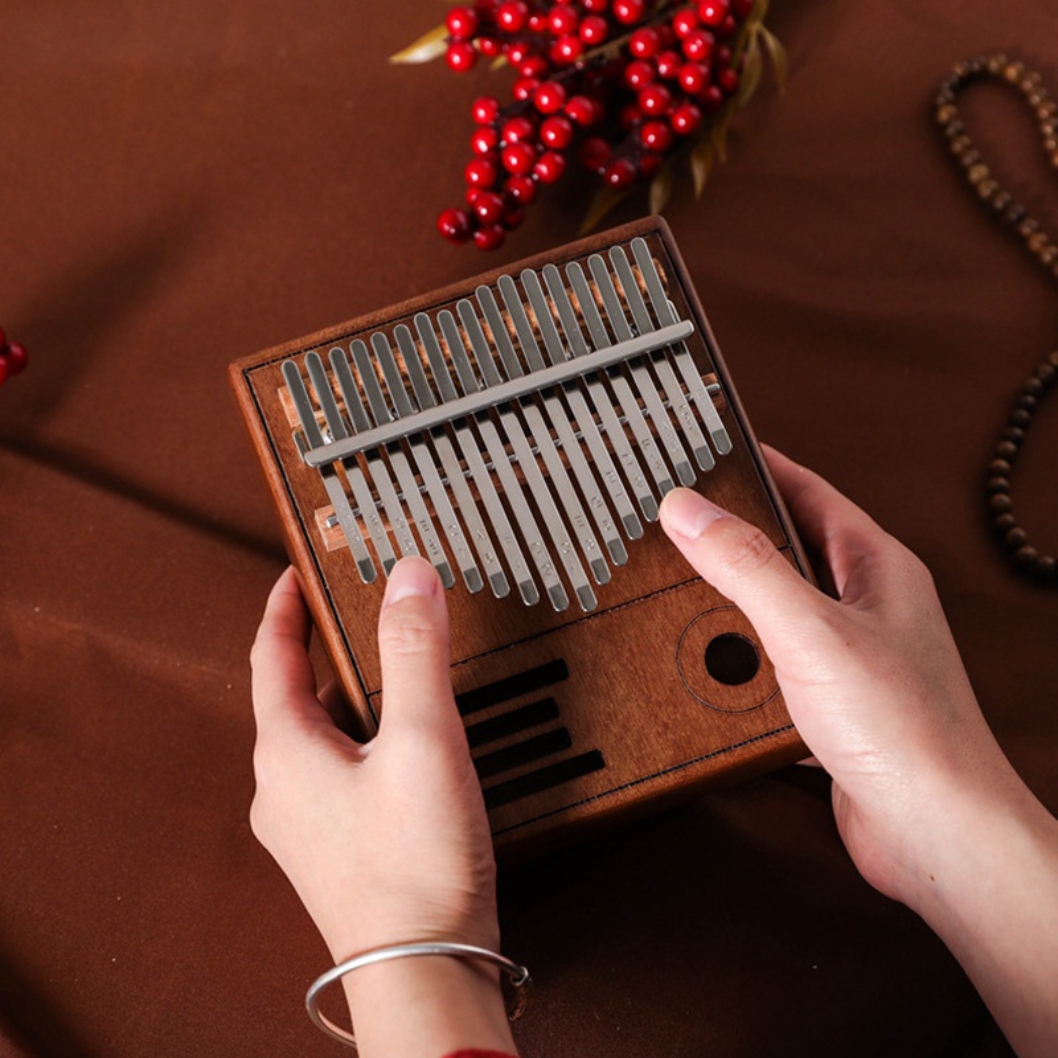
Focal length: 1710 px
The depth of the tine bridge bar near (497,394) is 50.8 cm.
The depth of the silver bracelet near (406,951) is 46.3 cm.
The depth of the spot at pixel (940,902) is 50.6 cm.
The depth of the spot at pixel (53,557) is 58.7 cm.
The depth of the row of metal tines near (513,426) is 51.0 cm.
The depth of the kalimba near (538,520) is 52.5 cm.
